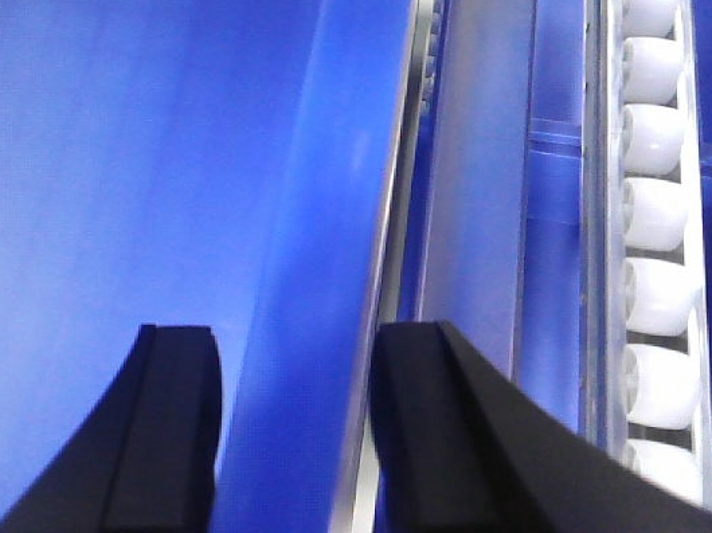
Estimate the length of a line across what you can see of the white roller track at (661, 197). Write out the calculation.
Actual span ≈ 3.9 cm
Edges: (608, 200), (700, 196)
Span in the image = sqrt((700 - 608)^2 + (200 - 196)^2) = 92 px
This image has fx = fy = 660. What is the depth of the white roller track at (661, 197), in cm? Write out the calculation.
Depth = focal length * actual span / span in the image = 660 * 3.9 / 92 = 28.0 cm
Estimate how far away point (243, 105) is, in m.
0.28
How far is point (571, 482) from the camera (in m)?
0.07
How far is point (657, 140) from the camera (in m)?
0.30
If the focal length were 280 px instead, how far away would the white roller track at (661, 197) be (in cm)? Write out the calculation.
Depth = focal length * actual span / span in the image = 280 * 3.9 / 92 = 11.9 cm
